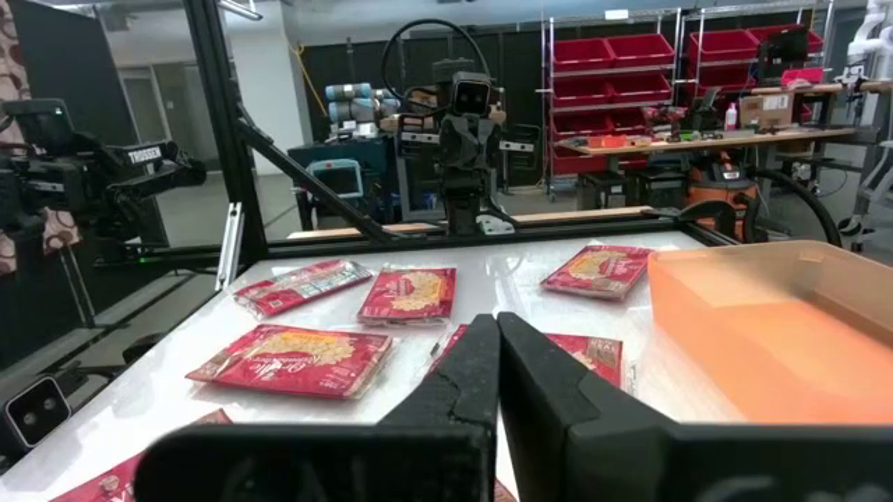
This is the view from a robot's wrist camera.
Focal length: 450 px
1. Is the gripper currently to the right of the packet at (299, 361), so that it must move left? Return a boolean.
true
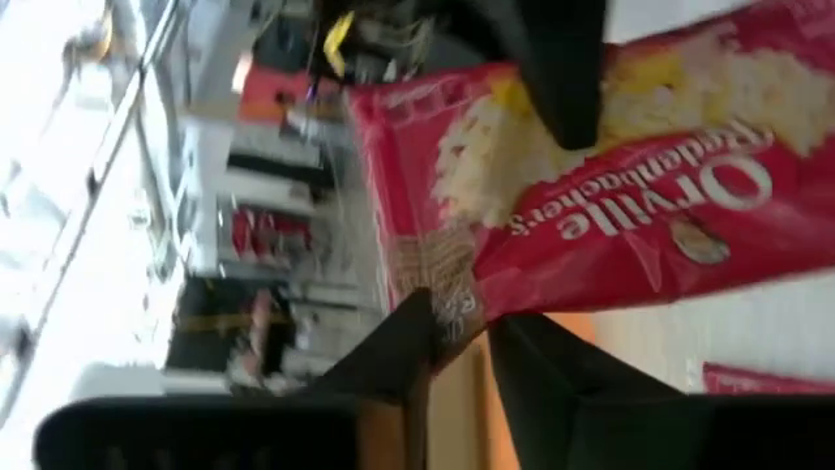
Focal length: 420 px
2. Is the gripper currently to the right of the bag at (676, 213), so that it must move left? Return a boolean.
false
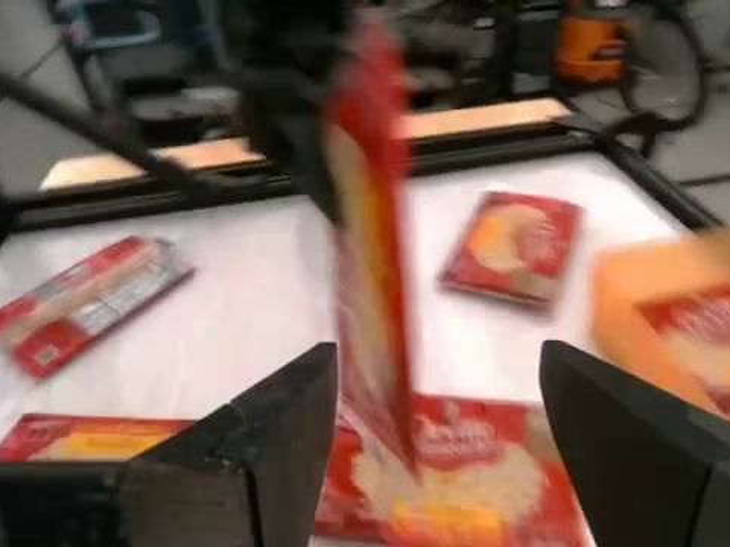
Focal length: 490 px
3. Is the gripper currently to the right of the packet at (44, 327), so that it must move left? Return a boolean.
true
